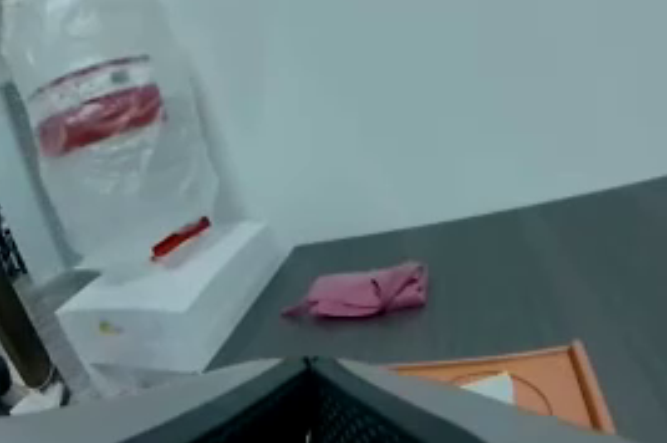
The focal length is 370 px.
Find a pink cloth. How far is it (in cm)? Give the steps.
Location: (364, 294)
Opposite edges: (298, 304), (426, 284)
Apparent size = √((426 − 298)² + (304 − 284)²) = 130 px
Physical size ≈ 17.1 cm
Distance = focal length × physical size ÷ apparent size = 370 × 17.1 ÷ 130 = 48.7 cm
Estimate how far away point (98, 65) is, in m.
0.439
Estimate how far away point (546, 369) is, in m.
0.200
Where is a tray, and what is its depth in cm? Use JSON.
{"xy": [553, 379], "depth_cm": 19.1}
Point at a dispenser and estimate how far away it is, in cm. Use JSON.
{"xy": [177, 279], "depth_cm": 49.7}
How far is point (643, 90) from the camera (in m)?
0.467
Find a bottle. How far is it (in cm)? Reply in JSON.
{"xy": [98, 135], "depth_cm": 44.2}
